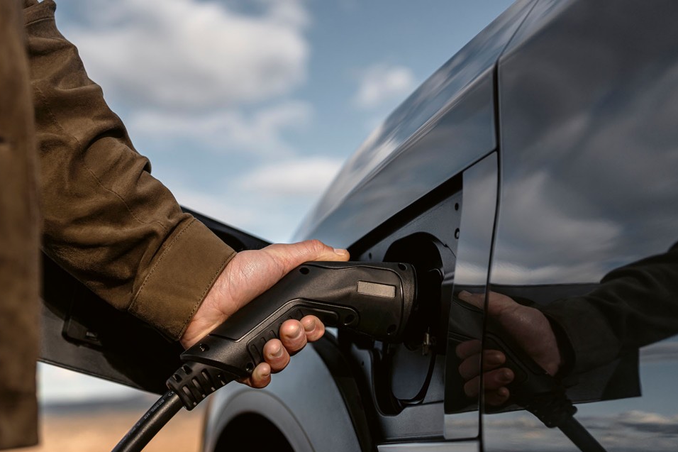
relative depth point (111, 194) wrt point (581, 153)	0.24 m.
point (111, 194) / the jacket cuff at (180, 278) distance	0.10 m.
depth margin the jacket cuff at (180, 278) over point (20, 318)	0.29 m.
